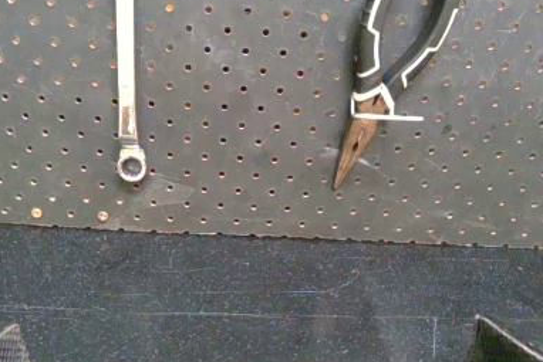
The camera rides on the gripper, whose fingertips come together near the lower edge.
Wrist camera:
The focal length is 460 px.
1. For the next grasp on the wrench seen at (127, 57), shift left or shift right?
Left, no doubt.
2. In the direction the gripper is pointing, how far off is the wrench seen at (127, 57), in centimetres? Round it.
Something like 24 centimetres.
